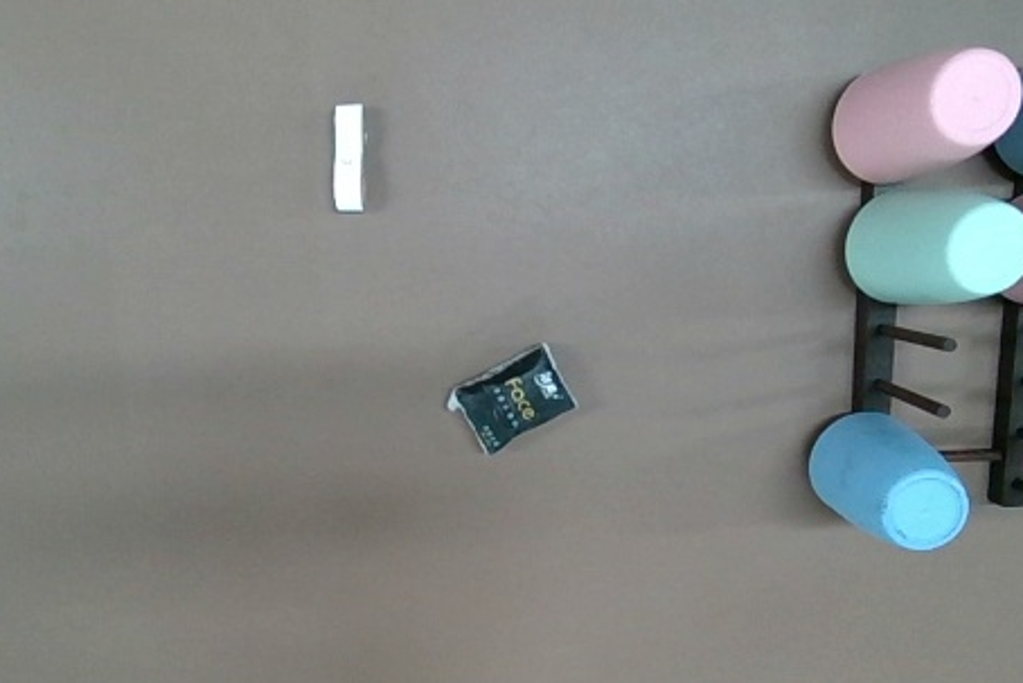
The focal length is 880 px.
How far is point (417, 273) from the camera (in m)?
0.626
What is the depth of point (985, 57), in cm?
47.9
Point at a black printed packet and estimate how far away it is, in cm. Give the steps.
Pixel: (517, 393)
Opposite edges: (469, 422), (559, 376)
Size in the image = sqrt((559 - 469)**2 + (422 - 376)**2) = 101 px
Physical size ~ 7.2 cm
Depth = focal length * physical size / size in the image = 880 * 7.2 / 101 = 62.7 cm
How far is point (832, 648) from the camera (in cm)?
67.7
